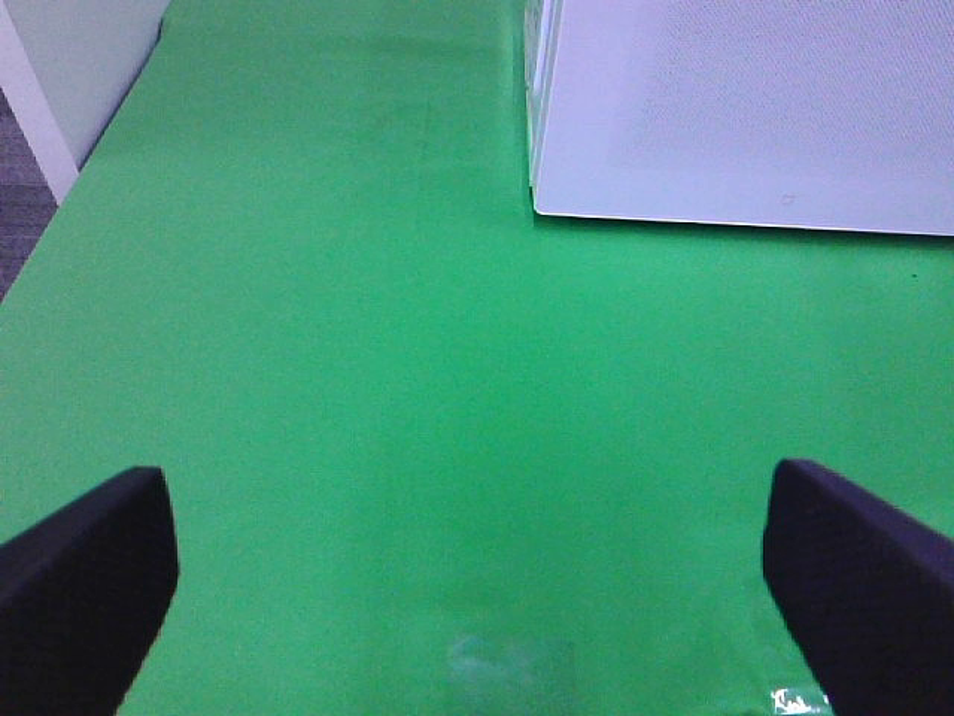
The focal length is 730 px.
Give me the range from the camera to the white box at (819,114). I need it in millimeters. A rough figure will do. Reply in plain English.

The white box at (819,114) sits about 474 mm away.

